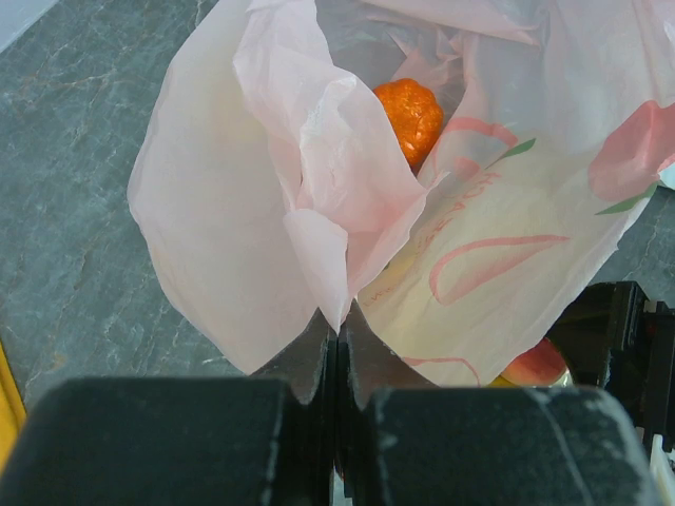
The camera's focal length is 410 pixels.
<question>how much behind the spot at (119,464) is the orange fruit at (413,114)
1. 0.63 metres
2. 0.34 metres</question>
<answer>2</answer>
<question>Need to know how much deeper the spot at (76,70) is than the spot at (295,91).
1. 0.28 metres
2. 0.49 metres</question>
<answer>1</answer>
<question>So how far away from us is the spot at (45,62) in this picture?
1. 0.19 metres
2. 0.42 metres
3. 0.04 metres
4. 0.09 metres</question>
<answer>2</answer>
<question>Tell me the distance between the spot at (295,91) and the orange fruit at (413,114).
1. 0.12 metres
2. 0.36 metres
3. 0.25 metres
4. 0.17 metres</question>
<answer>3</answer>
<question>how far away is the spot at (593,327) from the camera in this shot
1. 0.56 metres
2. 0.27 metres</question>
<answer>2</answer>
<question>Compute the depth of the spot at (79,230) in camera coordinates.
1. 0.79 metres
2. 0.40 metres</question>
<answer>2</answer>
